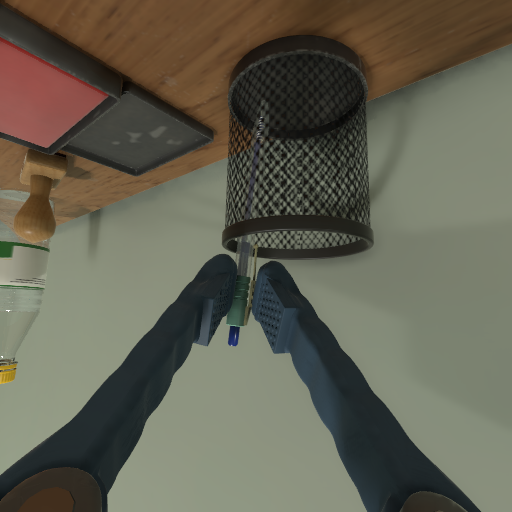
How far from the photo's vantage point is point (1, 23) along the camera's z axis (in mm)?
143

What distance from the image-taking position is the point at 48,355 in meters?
0.52

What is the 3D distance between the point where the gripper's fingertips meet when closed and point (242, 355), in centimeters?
11.0

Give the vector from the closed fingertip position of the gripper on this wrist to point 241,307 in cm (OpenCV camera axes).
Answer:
(-0.2, 1.2, -0.3)

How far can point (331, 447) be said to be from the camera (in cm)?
20.6

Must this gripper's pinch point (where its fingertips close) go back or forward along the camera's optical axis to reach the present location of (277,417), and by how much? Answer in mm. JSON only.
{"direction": "forward", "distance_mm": 58}

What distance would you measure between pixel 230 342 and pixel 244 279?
34mm

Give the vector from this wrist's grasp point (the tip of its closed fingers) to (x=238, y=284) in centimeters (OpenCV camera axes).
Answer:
(-0.3, 0.0, -0.2)

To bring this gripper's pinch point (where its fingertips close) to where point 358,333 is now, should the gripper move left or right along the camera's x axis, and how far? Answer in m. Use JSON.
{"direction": "right", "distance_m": 0.071}

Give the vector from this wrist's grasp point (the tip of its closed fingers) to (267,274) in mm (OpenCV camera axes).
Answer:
(12, -6, -16)

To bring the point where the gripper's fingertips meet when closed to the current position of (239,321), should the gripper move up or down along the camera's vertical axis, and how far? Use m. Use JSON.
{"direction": "down", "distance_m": 0.019}

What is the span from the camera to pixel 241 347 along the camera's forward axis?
0.27 meters

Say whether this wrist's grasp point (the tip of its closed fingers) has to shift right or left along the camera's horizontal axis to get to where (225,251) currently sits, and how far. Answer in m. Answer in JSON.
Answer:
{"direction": "left", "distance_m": 0.022}

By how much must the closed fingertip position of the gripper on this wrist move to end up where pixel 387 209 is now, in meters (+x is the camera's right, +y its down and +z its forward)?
(0.090, -0.045, 0.029)

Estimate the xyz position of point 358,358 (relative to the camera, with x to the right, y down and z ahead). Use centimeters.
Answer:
(6.4, 6.4, 20.3)

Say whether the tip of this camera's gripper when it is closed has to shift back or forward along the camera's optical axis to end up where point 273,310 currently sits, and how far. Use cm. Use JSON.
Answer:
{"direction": "back", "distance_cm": 2.8}

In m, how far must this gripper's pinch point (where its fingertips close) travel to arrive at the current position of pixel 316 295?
0.07

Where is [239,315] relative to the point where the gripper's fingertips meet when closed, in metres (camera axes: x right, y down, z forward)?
(-0.003, 0.016, -0.004)
